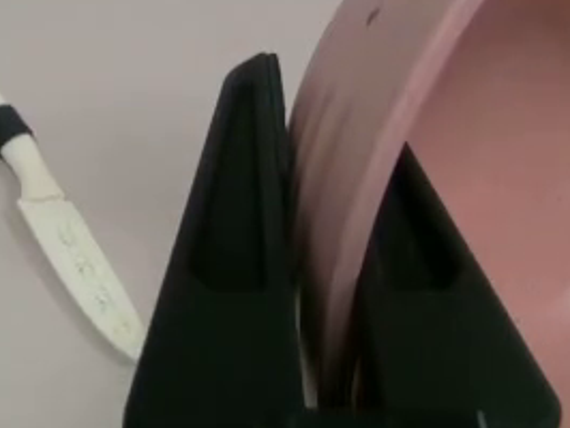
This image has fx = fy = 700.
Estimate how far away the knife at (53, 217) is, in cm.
37.7
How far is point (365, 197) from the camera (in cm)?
7.5
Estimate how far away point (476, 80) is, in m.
0.145
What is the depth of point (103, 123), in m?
0.455
